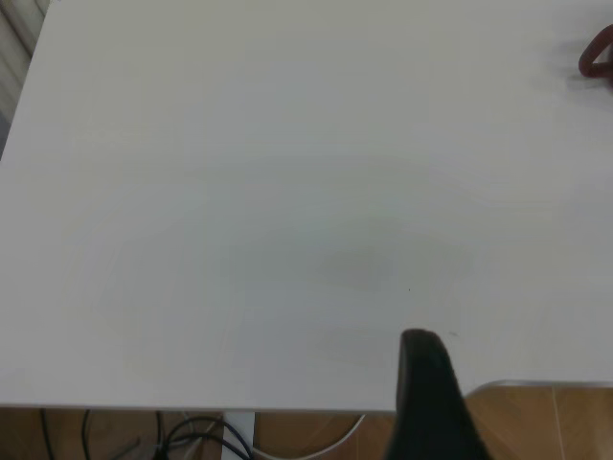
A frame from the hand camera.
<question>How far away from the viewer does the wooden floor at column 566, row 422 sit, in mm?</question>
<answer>1137 millimeters</answer>
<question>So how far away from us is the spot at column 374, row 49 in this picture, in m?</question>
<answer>0.591 meters</answer>
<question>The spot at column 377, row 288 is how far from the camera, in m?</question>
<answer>0.477 meters</answer>
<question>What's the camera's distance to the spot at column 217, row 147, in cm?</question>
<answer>54.7 centimeters</answer>
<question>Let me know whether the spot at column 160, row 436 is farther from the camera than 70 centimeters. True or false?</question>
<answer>true</answer>
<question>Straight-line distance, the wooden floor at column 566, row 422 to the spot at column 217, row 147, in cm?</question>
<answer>93.3 centimeters</answer>
